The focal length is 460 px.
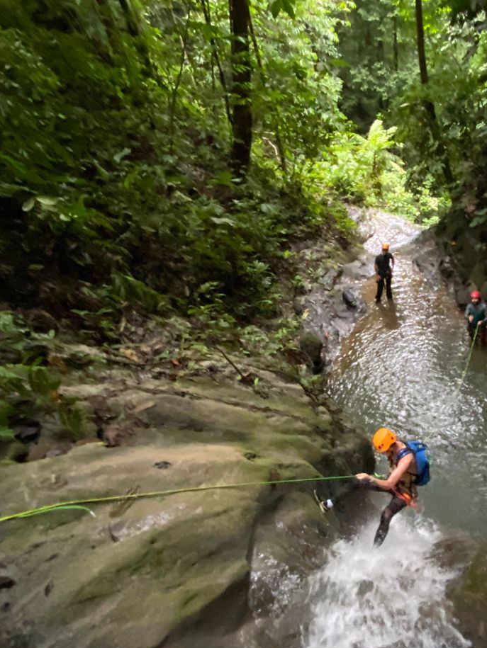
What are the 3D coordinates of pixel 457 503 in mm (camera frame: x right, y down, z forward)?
(2601, 2185, 5077)

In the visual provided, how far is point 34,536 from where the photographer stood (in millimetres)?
2823

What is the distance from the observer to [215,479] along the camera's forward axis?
3651mm

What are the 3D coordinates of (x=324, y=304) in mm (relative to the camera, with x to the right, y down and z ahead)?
(1920, -405, 10578)

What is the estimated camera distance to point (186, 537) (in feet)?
10.2

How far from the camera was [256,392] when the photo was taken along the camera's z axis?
18.5 ft

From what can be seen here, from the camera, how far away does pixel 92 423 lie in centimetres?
396

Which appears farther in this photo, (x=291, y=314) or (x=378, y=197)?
(x=378, y=197)

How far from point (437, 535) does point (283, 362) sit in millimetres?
3502

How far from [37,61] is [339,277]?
7.71m

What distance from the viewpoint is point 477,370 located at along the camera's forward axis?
7.60 m

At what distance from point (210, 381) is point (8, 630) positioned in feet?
10.7

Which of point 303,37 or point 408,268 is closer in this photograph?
point 408,268

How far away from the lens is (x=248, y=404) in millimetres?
5224

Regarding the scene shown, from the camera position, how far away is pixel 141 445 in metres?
3.93

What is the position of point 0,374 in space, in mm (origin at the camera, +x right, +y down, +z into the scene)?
(-1748, 409, 3679)

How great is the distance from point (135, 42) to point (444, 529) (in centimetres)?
930

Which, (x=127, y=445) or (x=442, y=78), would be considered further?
(x=442, y=78)

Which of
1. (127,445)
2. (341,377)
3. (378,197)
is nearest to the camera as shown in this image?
(127,445)

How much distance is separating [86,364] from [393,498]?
131 inches

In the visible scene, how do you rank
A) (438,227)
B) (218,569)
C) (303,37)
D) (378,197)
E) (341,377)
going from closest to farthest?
(218,569) < (341,377) < (438,227) < (303,37) < (378,197)

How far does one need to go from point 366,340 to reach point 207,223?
4.13 metres

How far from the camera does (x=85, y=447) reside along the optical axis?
12.0ft
